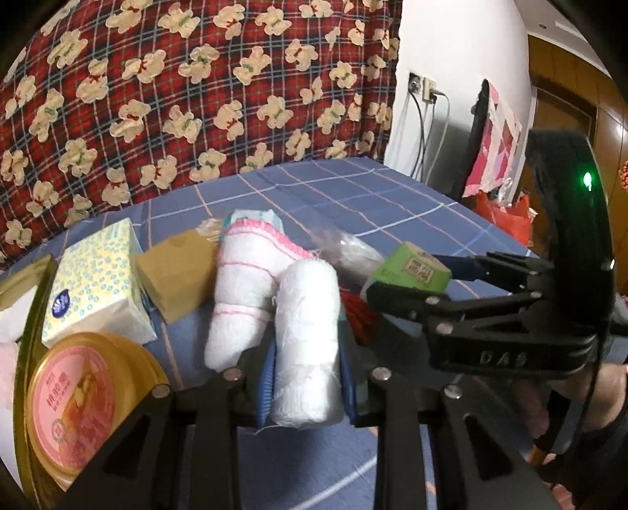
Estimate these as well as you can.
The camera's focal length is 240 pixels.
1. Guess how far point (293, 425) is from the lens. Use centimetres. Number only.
7.8
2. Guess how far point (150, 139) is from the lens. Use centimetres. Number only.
29.8
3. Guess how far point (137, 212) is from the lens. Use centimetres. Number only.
31.2
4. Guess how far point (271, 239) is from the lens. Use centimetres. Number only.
14.0
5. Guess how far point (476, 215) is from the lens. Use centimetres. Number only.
36.4
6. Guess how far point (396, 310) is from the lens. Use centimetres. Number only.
12.4
